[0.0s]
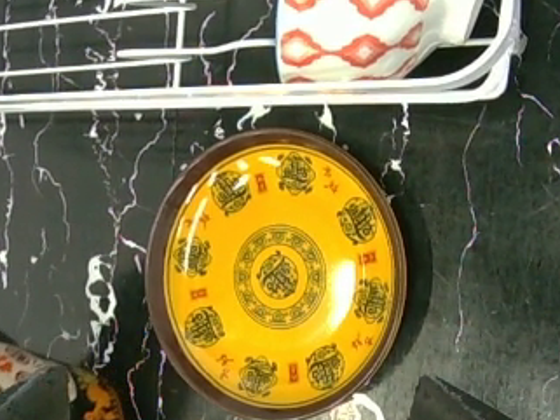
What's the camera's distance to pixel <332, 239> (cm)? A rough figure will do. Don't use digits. Thirty-five centimetres
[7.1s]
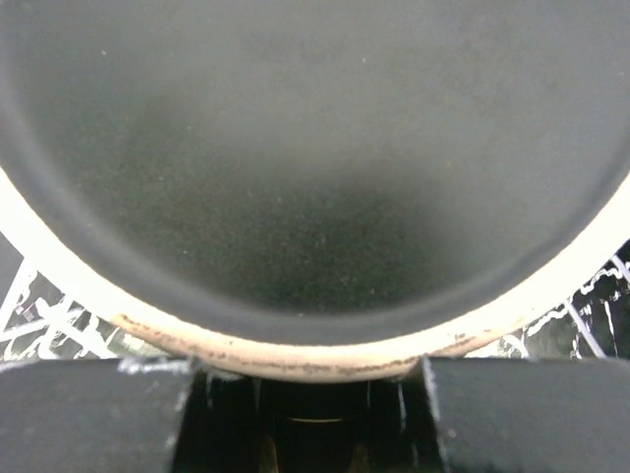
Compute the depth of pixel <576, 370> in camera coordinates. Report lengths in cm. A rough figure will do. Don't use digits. Three centimetres
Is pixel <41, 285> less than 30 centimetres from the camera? Yes
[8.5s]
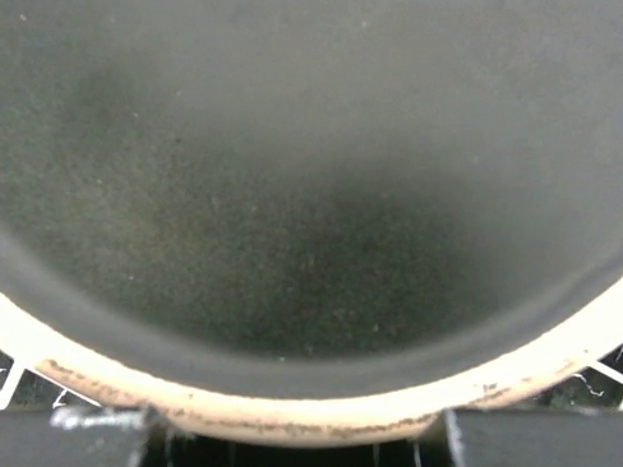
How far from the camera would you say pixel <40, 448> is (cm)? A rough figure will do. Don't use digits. Three centimetres
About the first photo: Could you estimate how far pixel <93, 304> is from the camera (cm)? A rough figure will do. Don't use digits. Forty-three centimetres
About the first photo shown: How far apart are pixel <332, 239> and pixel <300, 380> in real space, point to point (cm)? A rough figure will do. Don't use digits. Eight centimetres
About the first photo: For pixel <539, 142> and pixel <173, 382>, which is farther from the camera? Pixel <173, 382>
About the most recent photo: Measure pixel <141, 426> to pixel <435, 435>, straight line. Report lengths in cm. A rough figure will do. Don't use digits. Two centimetres
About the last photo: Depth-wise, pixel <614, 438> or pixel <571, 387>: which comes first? Pixel <614, 438>
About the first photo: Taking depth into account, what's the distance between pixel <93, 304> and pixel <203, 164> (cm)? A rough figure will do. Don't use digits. Twelve centimetres
